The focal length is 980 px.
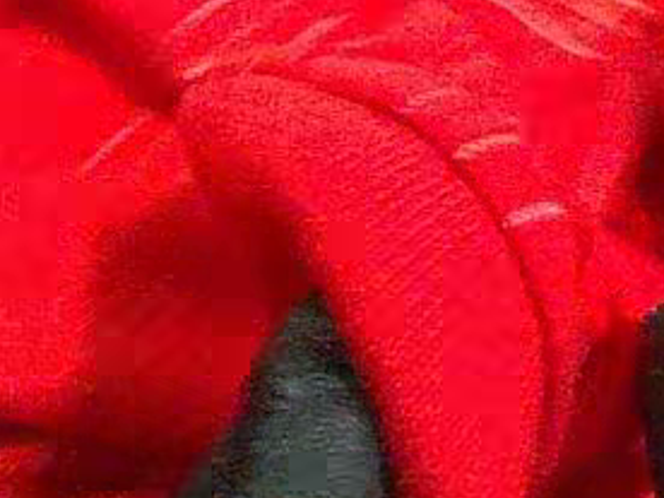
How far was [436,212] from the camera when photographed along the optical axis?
78 millimetres

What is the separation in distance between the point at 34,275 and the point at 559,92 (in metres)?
0.059

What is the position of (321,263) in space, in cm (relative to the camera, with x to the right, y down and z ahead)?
(-0.1, 0.1, 7.5)

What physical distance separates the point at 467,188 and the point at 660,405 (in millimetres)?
23

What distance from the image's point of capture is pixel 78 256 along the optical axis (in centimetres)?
10.6

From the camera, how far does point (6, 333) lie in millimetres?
101

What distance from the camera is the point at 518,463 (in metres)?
0.074

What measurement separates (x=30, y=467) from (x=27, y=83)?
5.1cm

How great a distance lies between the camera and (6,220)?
10.9 cm

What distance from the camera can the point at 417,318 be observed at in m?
0.073

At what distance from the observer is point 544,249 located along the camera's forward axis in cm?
8.1

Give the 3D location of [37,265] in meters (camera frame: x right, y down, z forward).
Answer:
(-0.030, 0.002, 0.105)

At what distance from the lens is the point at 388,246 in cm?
7.5

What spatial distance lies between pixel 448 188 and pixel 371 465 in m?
0.025

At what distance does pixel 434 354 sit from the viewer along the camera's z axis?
0.073 metres

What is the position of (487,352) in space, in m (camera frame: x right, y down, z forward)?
(0.012, 0.008, 0.075)
